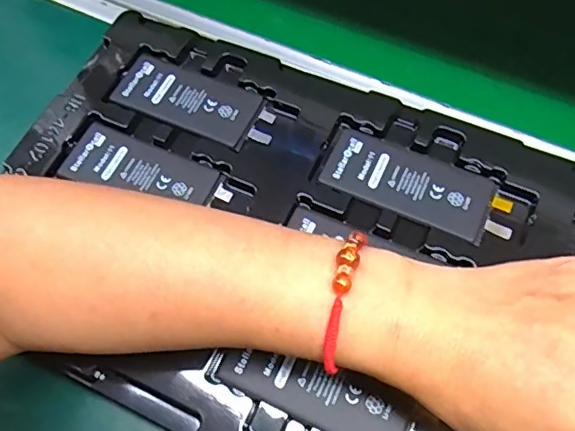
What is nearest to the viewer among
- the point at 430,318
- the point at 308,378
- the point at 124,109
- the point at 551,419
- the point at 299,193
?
the point at 551,419

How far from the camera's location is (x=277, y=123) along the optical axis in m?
0.342

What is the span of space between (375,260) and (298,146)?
0.121 m

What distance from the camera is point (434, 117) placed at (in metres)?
0.334

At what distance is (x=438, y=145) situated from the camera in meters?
0.332

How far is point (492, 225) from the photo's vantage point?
30.5 cm

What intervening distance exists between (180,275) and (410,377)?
0.102 metres

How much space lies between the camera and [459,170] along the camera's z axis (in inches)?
12.71

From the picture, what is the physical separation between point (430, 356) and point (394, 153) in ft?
0.495

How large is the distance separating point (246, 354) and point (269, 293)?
0.069 m

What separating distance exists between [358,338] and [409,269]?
37 mm

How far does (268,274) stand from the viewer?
221mm

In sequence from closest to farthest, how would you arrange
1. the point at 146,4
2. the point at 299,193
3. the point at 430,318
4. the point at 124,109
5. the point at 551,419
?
the point at 551,419
the point at 430,318
the point at 299,193
the point at 124,109
the point at 146,4

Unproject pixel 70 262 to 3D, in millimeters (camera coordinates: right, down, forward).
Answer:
(-92, 20, 223)

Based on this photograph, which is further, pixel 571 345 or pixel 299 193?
pixel 299 193

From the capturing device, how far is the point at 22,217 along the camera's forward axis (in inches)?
9.01

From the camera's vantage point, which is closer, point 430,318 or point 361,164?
point 430,318

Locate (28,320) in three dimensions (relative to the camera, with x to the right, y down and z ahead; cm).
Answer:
(-11.3, 4.6, 23.2)

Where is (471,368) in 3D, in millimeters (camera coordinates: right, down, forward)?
(68, 57, 200)

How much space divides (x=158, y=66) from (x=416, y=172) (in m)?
0.187

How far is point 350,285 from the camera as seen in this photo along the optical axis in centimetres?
21.4

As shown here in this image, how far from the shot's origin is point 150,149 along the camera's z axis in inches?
13.15

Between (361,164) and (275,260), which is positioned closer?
(275,260)
